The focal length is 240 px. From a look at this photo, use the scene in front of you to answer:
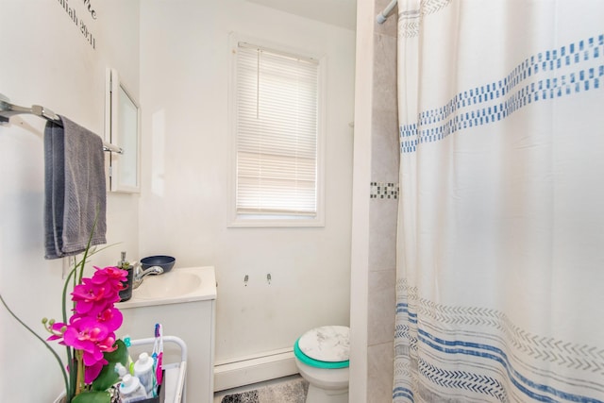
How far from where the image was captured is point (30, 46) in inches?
24.2

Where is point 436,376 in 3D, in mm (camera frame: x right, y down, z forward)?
(399, 518, 710)

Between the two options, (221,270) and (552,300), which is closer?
(552,300)

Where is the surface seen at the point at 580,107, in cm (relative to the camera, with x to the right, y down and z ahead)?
(52, -18, 45)

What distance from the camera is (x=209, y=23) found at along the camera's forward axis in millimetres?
1712

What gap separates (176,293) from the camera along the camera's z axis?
141 centimetres

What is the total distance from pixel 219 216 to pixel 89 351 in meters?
1.32

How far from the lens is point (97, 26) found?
3.29 ft

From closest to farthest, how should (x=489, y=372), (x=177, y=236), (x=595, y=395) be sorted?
(x=595, y=395) < (x=489, y=372) < (x=177, y=236)

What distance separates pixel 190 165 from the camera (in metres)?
1.69

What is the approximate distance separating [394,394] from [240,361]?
1.23 m

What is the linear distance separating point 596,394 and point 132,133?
1.98 metres

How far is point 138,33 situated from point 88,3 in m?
0.75

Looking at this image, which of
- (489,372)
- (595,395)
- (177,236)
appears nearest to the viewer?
(595,395)

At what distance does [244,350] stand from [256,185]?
1.24m

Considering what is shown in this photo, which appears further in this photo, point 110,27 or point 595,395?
point 110,27

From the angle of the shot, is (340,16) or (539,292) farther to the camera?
(340,16)

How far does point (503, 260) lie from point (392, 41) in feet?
3.05

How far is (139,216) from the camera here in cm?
159

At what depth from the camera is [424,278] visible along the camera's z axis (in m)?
0.76

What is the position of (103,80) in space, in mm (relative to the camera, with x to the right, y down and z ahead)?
(-875, -532, 1055)

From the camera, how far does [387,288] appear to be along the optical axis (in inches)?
40.2

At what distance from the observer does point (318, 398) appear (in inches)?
50.2
